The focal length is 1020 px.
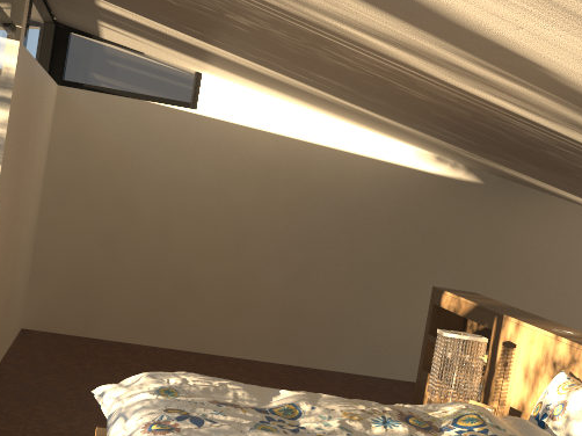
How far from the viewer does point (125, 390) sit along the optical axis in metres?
4.23

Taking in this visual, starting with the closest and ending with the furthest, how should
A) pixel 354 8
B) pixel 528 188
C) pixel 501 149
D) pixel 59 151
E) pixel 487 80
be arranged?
pixel 354 8 < pixel 487 80 < pixel 501 149 < pixel 59 151 < pixel 528 188

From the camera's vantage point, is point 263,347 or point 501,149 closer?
point 501,149

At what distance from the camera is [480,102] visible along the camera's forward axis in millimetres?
5556

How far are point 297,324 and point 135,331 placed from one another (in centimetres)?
135

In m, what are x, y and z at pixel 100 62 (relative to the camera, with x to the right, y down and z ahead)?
(-1.54, -1.26, 8.34)

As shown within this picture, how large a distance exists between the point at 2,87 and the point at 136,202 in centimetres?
325

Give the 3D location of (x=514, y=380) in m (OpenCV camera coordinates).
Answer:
(1.17, 0.86, 5.35)

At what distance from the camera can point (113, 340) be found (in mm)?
8384

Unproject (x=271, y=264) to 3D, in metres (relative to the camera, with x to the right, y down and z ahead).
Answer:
(-0.16, 0.39, 8.57)

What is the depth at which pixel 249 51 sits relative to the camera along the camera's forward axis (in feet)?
21.2

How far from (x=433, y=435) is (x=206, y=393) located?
917 mm

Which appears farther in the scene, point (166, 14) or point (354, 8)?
point (166, 14)

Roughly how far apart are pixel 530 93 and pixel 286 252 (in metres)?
3.99

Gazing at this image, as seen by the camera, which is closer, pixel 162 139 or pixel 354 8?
pixel 354 8

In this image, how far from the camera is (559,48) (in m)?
3.86

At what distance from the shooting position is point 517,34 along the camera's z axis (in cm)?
386

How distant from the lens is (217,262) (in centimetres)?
849

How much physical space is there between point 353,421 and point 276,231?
183 inches

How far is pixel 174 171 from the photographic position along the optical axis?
8.40 m

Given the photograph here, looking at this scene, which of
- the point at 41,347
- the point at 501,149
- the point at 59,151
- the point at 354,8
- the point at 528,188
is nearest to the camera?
the point at 354,8

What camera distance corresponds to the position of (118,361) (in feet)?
24.8

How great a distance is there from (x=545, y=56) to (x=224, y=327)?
16.3ft
